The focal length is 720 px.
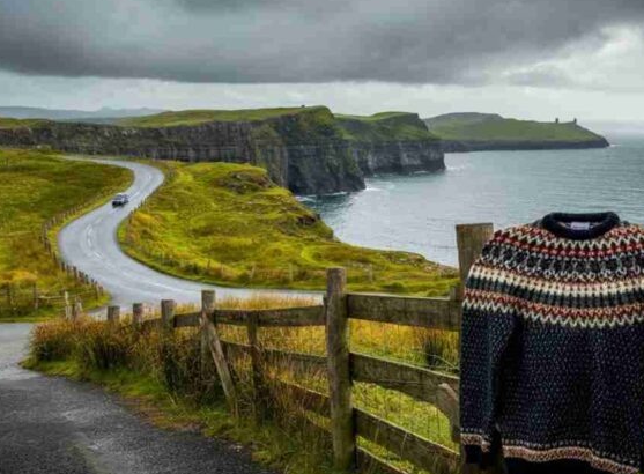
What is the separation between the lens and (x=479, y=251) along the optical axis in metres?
4.89

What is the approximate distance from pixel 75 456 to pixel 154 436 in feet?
3.35

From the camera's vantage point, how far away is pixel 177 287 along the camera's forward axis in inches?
1532

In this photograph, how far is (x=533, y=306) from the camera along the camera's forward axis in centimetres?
423

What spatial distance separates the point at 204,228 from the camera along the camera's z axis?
210 feet

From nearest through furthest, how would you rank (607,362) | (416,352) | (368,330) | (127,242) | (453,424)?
(607,362) < (453,424) < (416,352) < (368,330) < (127,242)

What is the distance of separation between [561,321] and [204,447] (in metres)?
5.95

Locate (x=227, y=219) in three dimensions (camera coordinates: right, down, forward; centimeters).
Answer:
(-891, -168, 6781)

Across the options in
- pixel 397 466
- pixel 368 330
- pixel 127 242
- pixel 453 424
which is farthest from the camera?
pixel 127 242

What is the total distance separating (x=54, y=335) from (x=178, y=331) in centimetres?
856

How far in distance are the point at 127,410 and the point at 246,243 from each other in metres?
45.6

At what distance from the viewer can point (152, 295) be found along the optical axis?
36605 mm

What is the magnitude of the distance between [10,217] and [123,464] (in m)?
63.0

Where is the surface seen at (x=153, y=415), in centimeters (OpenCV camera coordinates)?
(-253, 268, 1085)

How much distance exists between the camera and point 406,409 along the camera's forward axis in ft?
32.1

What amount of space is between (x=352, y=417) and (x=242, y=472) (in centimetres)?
165

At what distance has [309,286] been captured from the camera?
39.0 meters

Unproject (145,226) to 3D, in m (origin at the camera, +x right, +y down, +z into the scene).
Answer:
(-14.45, -0.90, 59.17)

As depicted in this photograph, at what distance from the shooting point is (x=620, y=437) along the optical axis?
4010mm

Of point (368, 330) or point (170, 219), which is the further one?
point (170, 219)

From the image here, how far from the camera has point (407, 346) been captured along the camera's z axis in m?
14.0

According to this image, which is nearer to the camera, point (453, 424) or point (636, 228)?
point (636, 228)

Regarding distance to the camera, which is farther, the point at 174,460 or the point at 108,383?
the point at 108,383
